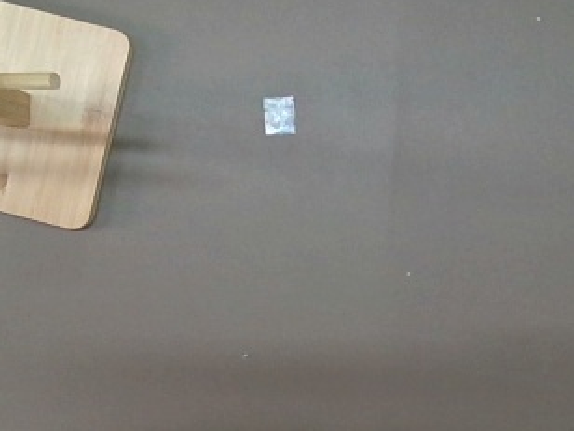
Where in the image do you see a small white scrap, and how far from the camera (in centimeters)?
[282, 116], 57.8 centimeters

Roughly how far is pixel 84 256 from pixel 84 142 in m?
0.090

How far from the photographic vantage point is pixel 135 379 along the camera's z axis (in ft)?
1.904

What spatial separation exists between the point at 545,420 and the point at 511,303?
100 millimetres

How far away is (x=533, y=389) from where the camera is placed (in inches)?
22.40

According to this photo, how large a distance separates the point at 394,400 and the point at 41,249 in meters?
0.308

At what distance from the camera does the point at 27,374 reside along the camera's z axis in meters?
0.584

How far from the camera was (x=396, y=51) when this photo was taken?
575 millimetres

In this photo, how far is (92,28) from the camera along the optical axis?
0.573m

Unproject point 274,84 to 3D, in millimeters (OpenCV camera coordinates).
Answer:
(-9, -102, 578)

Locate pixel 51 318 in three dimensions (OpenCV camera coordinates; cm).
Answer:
(-19.0, 8.3, 58.3)

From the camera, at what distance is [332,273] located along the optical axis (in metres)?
0.575

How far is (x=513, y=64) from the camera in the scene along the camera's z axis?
57.1 cm

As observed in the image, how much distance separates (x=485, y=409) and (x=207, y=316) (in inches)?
9.30

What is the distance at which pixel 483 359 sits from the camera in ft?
1.872
